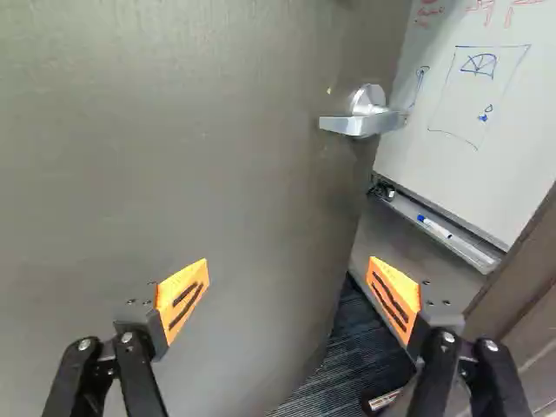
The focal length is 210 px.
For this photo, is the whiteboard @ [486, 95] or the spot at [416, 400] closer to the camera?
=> the spot at [416, 400]
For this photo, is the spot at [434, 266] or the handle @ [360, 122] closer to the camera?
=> the handle @ [360, 122]
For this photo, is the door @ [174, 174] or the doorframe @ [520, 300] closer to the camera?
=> the door
